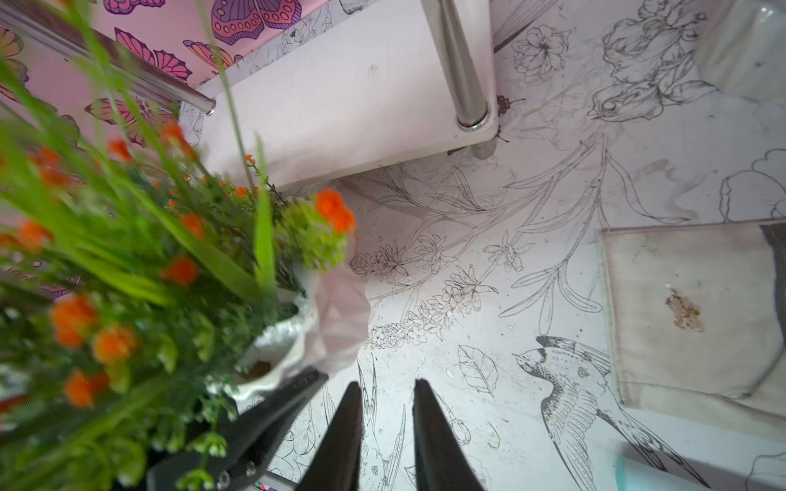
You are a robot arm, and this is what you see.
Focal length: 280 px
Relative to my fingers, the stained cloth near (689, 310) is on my right.
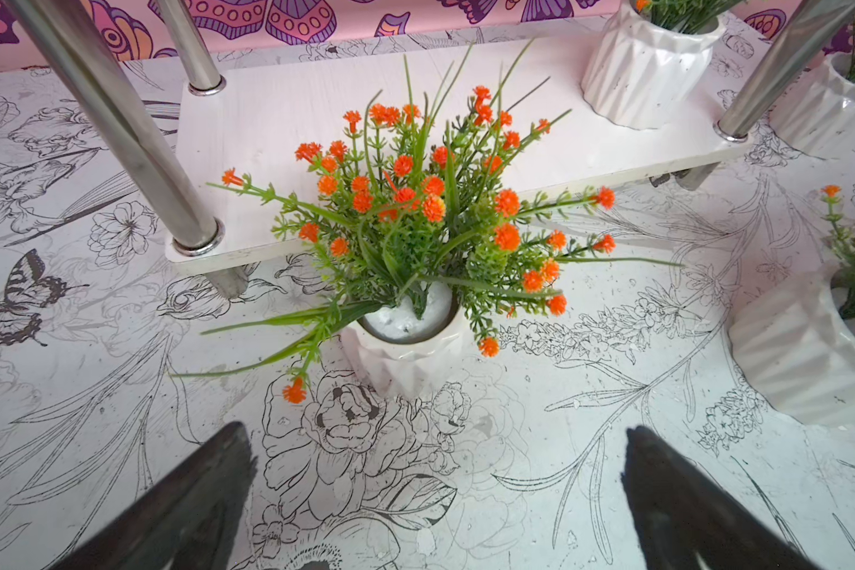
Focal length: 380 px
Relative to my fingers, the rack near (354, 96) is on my left.
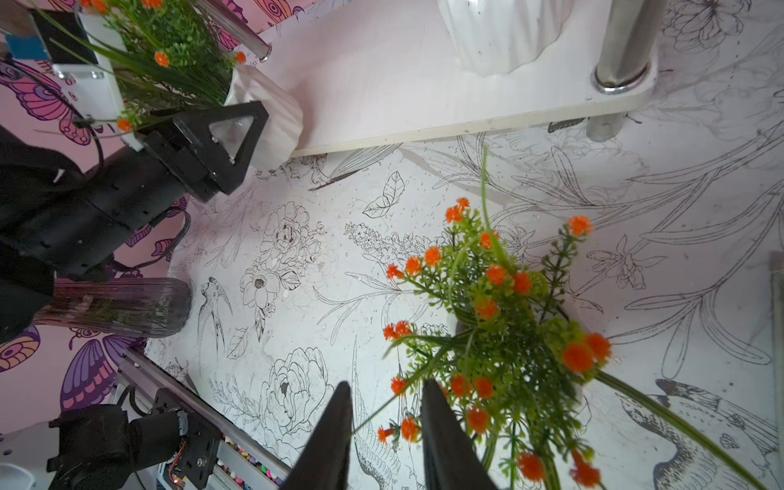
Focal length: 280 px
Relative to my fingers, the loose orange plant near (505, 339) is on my right.
